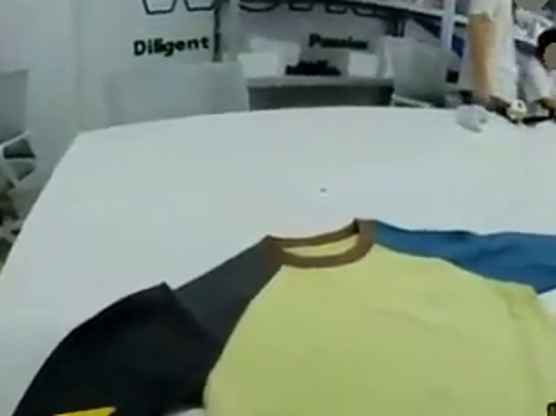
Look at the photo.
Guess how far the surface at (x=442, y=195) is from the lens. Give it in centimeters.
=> I'd estimate 59.4 centimeters.
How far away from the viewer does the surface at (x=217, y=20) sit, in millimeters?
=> Roughly 2430 millimeters.
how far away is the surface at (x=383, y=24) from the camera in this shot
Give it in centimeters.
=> Roughly 286.6 centimeters from the viewpoint.
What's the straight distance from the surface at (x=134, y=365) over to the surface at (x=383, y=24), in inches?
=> About 128.0 inches, straight-line.
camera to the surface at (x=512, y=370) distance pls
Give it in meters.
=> Depth: 0.258 meters.
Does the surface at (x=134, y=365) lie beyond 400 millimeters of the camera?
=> no
